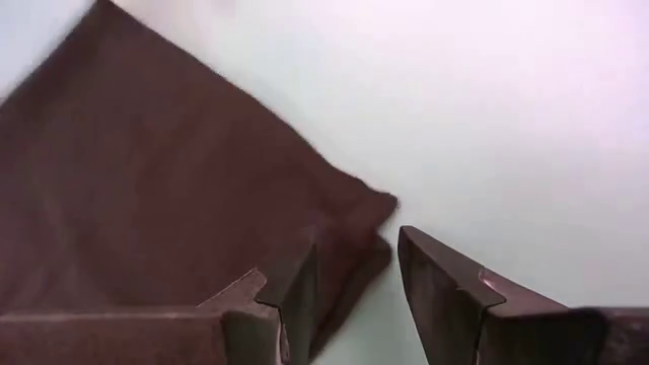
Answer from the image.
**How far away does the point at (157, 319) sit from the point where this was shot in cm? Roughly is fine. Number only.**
4

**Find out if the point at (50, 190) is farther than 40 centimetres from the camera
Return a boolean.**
false

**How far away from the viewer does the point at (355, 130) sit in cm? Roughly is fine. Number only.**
16

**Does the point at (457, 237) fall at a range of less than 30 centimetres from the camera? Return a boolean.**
true

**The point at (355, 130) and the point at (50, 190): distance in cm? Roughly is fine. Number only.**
18

